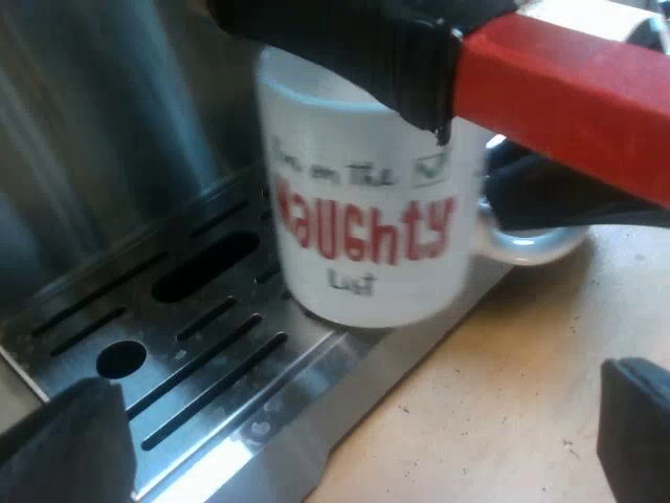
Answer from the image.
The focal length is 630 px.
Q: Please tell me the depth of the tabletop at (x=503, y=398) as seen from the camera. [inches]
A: In camera coordinates, the tabletop at (x=503, y=398) has a depth of 11.6 in.
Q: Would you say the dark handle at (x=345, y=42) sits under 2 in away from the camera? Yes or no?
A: No
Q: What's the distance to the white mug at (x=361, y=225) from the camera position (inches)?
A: In this image, the depth of the white mug at (x=361, y=225) is roughly 8.4 in.
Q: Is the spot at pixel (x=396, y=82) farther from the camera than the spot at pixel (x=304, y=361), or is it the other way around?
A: In terms of distance to the camera, between the spot at pixel (x=396, y=82) and the spot at pixel (x=304, y=361) the larger belongs to the spot at pixel (x=304, y=361).
